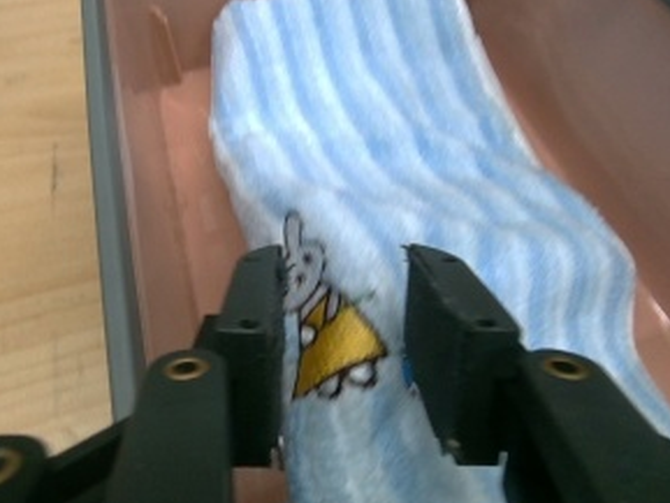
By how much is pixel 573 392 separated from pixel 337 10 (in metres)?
0.221

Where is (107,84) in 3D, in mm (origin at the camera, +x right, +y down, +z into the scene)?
(-61, -45, 132)

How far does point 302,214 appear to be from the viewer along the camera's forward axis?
14.0 cm

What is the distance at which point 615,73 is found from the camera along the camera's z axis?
0.671ft

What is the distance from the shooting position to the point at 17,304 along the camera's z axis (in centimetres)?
18.8

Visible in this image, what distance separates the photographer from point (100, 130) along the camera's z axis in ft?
0.397

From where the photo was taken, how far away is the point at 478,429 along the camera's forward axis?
0.256 ft

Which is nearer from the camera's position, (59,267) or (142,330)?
(142,330)

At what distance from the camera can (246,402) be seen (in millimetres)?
77

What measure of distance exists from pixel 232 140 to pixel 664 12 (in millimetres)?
159

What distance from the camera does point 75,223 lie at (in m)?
0.210

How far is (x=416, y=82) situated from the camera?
235mm

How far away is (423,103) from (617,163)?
0.270 feet

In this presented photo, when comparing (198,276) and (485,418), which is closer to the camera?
(485,418)

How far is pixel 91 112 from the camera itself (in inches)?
4.93

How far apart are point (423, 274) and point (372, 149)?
0.426 ft

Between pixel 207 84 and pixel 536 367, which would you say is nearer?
pixel 536 367

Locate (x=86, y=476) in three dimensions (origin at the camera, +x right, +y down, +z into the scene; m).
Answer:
(-0.032, 0.029, 0.062)

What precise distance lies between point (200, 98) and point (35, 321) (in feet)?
0.434

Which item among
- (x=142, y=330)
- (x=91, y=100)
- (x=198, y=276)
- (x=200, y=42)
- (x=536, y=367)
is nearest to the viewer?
(x=536, y=367)

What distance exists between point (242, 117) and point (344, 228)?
108mm

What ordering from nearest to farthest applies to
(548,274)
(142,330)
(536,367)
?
1. (536,367)
2. (142,330)
3. (548,274)

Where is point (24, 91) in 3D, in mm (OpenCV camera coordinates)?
(-163, -84, 251)
